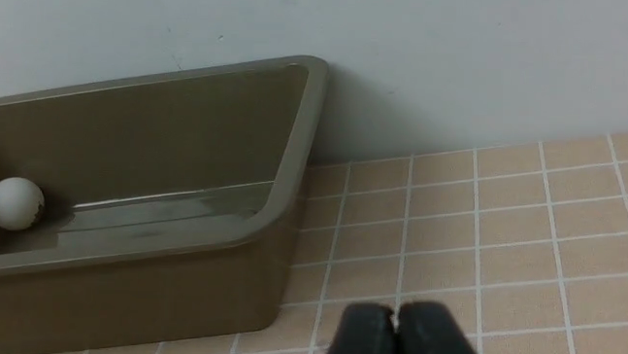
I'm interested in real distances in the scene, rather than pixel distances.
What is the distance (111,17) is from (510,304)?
14.03 inches

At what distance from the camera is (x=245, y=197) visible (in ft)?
2.17

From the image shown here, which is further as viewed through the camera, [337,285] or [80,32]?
[80,32]

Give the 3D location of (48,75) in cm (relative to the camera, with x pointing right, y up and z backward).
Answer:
(-20.4, 7.9, -69.1)

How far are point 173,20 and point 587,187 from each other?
0.32 meters

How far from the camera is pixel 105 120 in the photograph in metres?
0.67

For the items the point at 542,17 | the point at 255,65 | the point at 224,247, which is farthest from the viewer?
the point at 255,65

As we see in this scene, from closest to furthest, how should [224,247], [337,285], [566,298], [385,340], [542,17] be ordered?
[385,340] < [224,247] < [566,298] < [337,285] < [542,17]

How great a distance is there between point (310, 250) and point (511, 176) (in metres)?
0.15

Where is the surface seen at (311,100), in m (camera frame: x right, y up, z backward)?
(-0.002, 0.050, -0.576)

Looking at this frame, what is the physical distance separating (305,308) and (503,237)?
13.2 centimetres

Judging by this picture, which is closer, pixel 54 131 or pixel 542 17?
pixel 542 17

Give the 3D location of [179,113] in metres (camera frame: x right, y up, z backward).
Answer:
(-0.100, 0.047, -0.658)

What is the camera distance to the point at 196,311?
514mm

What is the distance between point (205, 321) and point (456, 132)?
24.7 cm

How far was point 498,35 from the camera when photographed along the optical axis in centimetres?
60.6

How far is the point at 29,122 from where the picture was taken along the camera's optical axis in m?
0.68

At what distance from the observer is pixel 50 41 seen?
673 mm

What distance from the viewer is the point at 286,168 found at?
50.5 cm

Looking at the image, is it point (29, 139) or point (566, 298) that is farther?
point (29, 139)

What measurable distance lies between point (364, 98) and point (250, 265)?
0.698 feet

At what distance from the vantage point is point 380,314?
11.1 cm

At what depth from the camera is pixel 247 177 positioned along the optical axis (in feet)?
2.21
